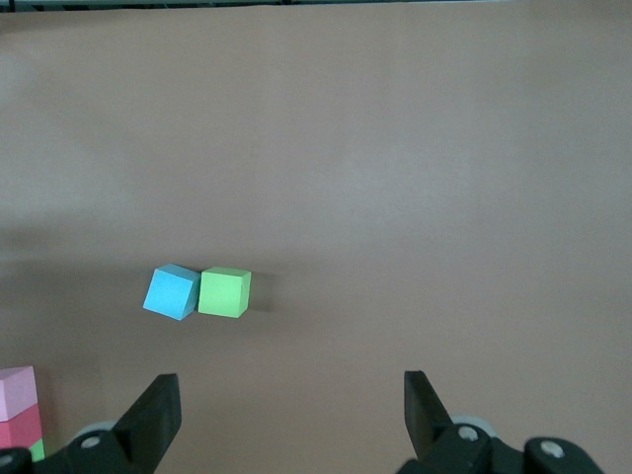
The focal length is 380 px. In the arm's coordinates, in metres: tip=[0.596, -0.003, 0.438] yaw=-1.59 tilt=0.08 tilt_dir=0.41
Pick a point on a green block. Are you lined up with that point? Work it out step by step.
Green block: at (224, 288)
Spot straight below the gripper: (318, 265)
Gap right in the picture: about -0.133 m
Gap up in the picture: about -0.027 m
Picture right, in the arm's axes = (cos(yaw), sin(yaw)) = (cos(-1.59), sin(-1.59)) = (-0.019, -1.000)
Picture up, in the arm's axes = (-sin(yaw), cos(yaw)) = (1.000, -0.019)
Move = gap right * picture right + gap up * picture up = -0.133 * (-0.019, -1.000) + (-0.027) * (1.000, -0.019) = (-0.024, 0.134) m
Target = tip + move = (0.596, -0.003) + (-0.024, 0.134) = (0.572, 0.131) m
Distance to move = sqrt((-0.024)^2 + 0.134^2) = 0.136 m
Lined up (within 0.02 m)? 0.136 >= 0.02, so no
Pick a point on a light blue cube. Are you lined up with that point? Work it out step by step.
Light blue cube: at (174, 286)
Spot straight below the gripper: (318, 265)
Gap right in the picture: about -0.207 m
Gap up in the picture: about -0.024 m
Picture right, in the arm's axes = (cos(yaw), sin(yaw)) = (cos(-1.59), sin(-1.59)) = (-0.019, -1.000)
Picture up, in the arm's axes = (-sin(yaw), cos(yaw)) = (1.000, -0.019)
Move = gap right * picture right + gap up * picture up = -0.207 * (-0.019, -1.000) + (-0.024) * (1.000, -0.019) = (-0.020, 0.207) m
Target = tip + move = (0.596, -0.003) + (-0.020, 0.207) = (0.576, 0.204) m
Distance to move = sqrt((-0.020)^2 + 0.207^2) = 0.208 m
Lined up (within 0.02 m)? 0.208 >= 0.02, so no
